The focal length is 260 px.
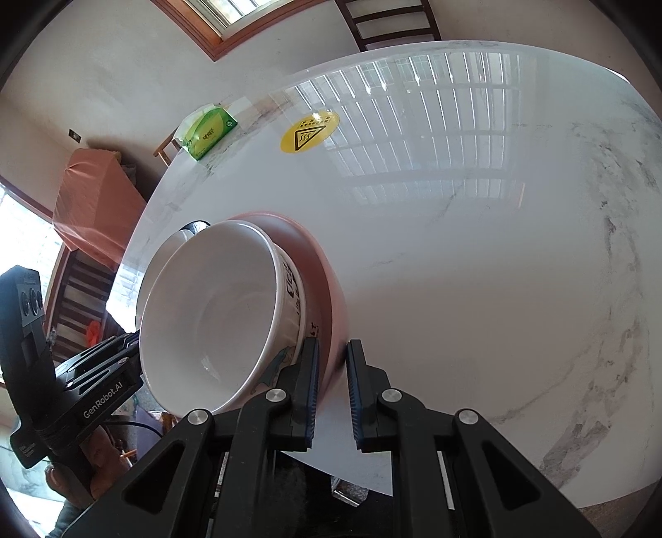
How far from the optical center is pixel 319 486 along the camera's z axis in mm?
318

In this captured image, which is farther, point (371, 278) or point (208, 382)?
point (371, 278)

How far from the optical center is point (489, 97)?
0.693 feet

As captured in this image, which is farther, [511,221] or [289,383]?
[511,221]

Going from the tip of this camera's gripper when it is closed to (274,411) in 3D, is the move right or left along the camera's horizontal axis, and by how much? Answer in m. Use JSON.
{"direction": "left", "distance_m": 0.018}

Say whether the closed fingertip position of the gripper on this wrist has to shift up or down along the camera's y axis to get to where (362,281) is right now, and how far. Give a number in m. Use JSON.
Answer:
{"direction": "up", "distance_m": 0.037}

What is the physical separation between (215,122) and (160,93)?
4.185 feet

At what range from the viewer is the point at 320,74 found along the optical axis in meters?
0.420

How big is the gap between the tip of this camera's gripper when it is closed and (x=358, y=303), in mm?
75

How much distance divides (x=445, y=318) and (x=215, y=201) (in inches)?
14.62

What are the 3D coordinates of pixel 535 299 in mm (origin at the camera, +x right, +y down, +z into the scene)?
(145, 13, 136)

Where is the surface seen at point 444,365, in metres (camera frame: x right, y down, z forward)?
(0.077, 0.057, 0.153)

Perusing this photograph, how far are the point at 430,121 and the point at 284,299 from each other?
10.62 inches

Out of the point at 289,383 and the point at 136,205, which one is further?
the point at 136,205

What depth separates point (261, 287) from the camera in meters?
0.154

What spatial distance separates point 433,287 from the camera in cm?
17.6

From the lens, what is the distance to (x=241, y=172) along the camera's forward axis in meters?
0.366

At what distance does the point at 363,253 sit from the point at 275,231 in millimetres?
88

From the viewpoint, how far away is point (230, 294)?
165 mm

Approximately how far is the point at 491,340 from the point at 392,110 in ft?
0.956

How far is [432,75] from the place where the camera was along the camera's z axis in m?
0.270

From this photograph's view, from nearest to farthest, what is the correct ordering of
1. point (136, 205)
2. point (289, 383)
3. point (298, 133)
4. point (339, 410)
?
point (289, 383)
point (339, 410)
point (298, 133)
point (136, 205)

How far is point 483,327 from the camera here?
149 millimetres

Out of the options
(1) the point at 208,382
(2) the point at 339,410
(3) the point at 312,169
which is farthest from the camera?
(3) the point at 312,169

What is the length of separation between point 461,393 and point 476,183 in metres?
0.172

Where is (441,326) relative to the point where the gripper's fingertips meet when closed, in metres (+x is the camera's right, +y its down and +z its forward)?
(0.076, -0.005, 0.034)

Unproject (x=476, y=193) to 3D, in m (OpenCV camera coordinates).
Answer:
(0.126, -0.076, 0.184)
